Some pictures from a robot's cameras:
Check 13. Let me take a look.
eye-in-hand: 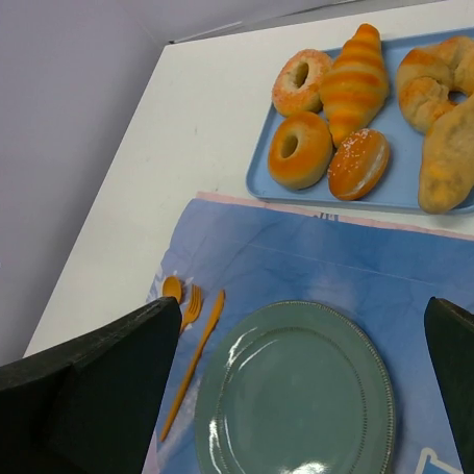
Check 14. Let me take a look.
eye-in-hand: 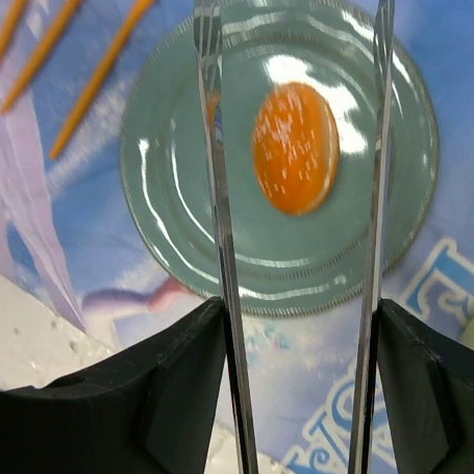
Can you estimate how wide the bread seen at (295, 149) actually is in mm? About 55 millimetres
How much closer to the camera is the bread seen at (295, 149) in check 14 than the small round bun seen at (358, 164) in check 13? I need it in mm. 177 millimetres
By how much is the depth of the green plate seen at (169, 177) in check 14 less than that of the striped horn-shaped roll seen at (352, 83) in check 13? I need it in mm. 159 millimetres
